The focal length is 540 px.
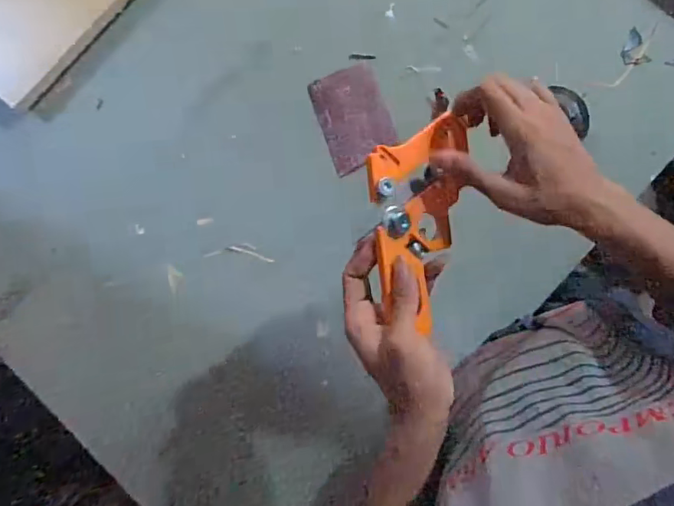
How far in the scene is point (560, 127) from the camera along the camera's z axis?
0.39 metres

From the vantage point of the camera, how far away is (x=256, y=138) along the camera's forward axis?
2.309 ft

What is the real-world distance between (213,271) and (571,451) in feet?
1.64

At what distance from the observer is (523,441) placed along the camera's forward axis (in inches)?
13.76

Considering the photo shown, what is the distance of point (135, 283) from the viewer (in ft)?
2.40

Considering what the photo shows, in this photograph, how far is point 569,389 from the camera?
0.38 meters

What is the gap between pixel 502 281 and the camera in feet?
2.39

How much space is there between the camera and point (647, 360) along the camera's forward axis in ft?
1.20

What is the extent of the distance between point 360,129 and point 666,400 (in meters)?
0.48

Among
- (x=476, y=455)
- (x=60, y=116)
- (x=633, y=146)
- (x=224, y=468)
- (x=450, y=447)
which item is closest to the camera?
(x=476, y=455)

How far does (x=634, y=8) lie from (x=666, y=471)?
1.893 ft

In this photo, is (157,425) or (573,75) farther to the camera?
(157,425)

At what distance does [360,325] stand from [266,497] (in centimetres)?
35.9

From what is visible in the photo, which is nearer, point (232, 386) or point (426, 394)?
point (426, 394)

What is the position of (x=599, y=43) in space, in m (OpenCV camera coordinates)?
(0.330, -0.264, 0.609)

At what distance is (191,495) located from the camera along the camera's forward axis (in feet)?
2.24

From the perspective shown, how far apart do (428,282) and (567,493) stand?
18.4cm

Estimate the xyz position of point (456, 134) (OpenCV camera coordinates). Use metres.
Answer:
(0.101, -0.100, 0.434)

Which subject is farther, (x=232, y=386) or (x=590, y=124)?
(x=232, y=386)

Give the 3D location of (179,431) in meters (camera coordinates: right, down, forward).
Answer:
(-0.176, 0.206, 0.702)

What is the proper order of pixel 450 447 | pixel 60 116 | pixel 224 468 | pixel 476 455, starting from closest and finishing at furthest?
pixel 476 455
pixel 450 447
pixel 224 468
pixel 60 116

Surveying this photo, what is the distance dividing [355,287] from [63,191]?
1.618 feet

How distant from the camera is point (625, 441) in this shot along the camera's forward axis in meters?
0.29
